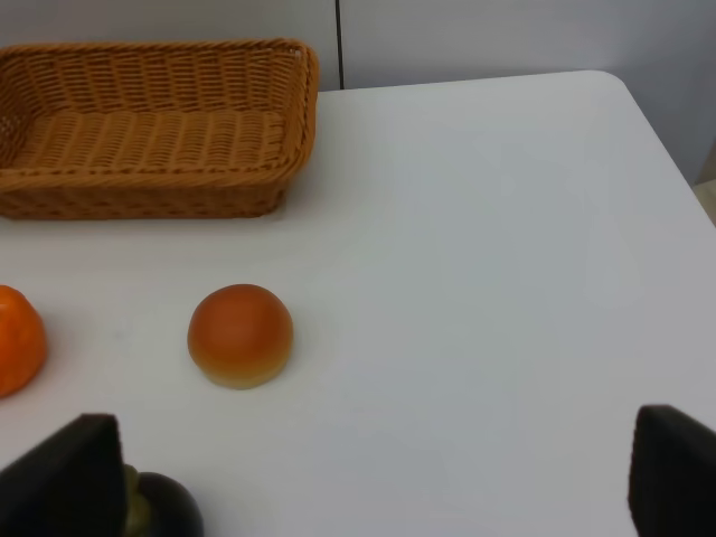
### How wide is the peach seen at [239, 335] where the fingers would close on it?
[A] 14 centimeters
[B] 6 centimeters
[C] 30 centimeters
B

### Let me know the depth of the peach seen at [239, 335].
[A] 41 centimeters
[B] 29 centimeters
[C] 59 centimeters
A

